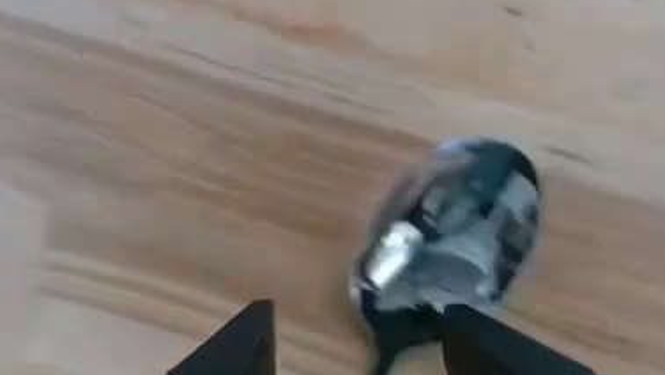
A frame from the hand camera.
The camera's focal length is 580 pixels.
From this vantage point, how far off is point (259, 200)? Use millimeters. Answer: ~136 mm
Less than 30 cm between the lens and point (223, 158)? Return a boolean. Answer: true
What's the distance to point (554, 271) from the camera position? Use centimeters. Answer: ~13.6 cm
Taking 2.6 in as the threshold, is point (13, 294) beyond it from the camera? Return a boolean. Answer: true
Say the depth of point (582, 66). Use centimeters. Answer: ~13.3 cm
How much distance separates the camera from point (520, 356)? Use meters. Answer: ~0.080 m
